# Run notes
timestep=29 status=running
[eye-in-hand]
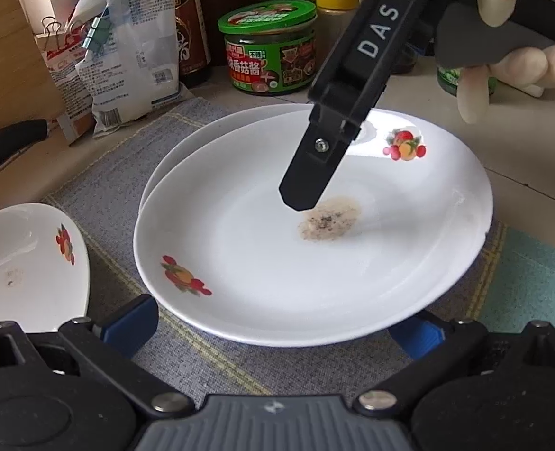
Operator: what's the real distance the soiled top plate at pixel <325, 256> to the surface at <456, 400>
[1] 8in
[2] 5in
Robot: 2
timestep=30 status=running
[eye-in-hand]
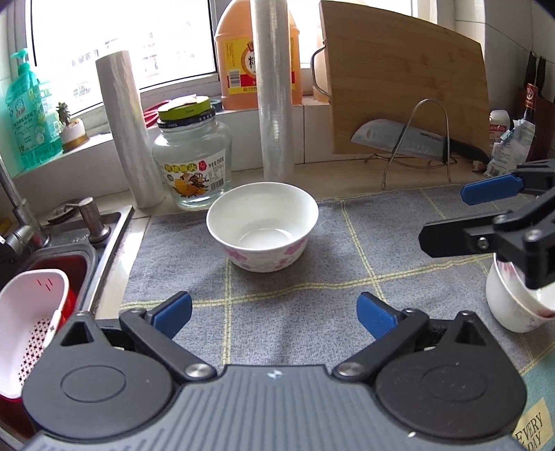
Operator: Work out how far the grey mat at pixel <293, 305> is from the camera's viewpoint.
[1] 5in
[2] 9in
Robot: 2
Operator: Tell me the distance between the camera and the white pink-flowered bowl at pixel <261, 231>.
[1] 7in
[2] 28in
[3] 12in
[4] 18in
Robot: 3
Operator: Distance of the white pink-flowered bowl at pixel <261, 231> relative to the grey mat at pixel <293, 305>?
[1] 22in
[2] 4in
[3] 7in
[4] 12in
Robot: 2
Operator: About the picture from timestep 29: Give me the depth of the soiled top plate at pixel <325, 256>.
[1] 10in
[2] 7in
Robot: 2
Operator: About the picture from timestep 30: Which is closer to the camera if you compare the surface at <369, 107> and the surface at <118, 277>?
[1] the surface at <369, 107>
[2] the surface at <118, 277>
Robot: 2
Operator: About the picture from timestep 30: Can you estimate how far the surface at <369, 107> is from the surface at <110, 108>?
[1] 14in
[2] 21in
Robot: 1
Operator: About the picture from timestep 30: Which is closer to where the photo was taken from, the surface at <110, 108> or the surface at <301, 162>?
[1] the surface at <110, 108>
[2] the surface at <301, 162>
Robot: 1
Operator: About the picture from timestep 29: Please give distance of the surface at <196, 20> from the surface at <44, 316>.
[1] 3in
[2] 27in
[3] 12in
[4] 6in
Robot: 3
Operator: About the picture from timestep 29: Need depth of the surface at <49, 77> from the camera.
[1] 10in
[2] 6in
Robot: 1
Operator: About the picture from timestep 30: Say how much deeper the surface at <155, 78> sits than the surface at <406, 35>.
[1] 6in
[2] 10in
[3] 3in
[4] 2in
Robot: 1
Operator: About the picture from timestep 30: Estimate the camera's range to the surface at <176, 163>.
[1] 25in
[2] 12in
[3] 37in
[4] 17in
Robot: 2
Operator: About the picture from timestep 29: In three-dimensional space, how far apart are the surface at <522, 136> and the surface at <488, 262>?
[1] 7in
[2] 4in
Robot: 1
